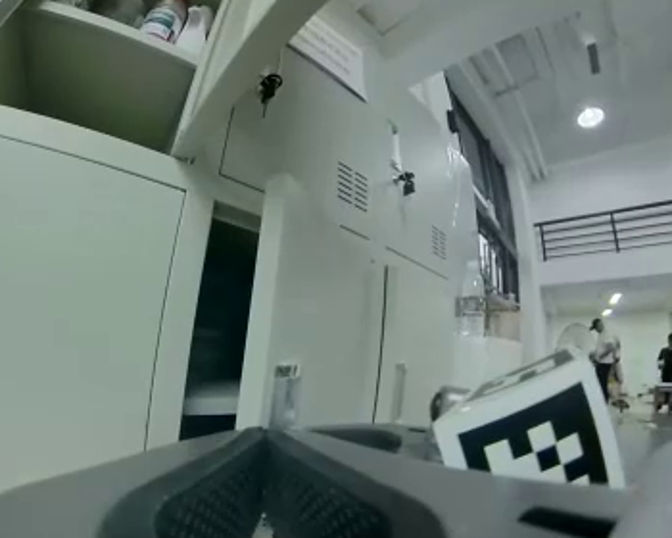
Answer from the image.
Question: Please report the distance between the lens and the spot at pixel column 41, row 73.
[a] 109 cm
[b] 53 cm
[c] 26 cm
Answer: [c] 26 cm

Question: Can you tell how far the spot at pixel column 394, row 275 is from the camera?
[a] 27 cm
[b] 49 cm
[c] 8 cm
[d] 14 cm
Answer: [b] 49 cm

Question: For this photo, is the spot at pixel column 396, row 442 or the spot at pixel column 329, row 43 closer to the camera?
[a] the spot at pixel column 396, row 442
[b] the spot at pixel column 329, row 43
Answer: [a] the spot at pixel column 396, row 442

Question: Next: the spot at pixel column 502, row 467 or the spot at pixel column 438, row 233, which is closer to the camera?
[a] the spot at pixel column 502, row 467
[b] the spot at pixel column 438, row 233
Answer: [a] the spot at pixel column 502, row 467

